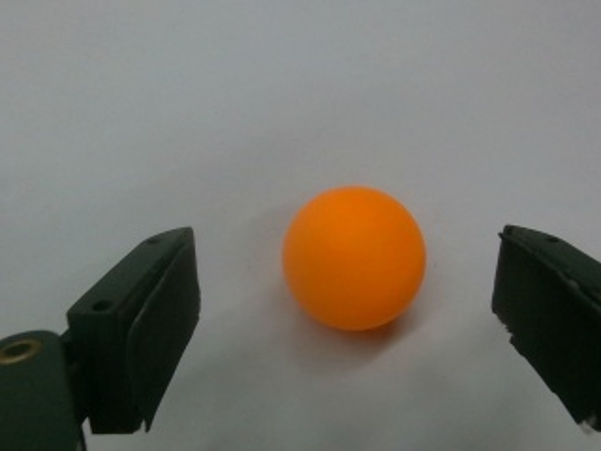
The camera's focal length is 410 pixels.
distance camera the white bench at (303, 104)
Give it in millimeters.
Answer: Approximately 173 millimeters.
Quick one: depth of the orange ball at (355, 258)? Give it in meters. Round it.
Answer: Somewhere near 0.10 meters.
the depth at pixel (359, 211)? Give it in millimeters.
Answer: Around 102 millimeters.
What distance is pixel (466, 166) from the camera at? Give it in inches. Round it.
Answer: I'd estimate 6 inches.
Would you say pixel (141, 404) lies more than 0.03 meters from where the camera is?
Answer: yes
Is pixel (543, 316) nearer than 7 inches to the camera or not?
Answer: yes
